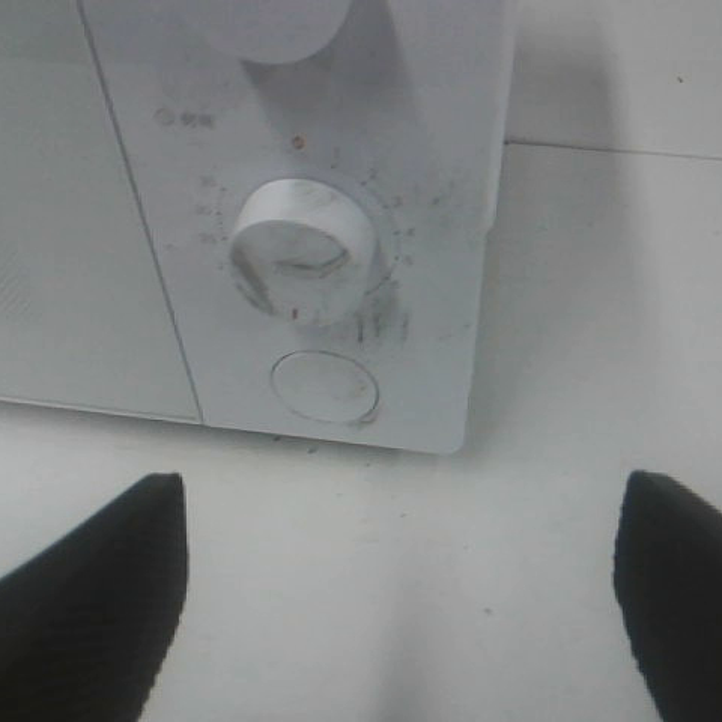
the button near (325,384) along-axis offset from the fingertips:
12.1 cm
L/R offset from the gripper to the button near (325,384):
2.3 cm left
